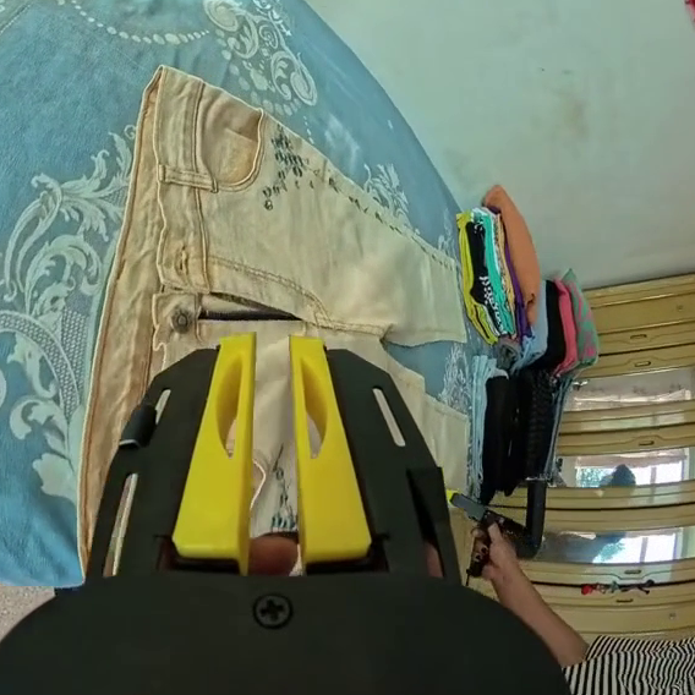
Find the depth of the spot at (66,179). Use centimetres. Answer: 22.0
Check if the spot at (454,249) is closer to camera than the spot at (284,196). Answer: No.
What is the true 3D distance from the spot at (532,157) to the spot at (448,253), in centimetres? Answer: 56.0
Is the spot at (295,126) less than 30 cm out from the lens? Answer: No.
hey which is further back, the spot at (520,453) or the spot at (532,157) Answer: spot at (520,453)
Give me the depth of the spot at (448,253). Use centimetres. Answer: 116.2
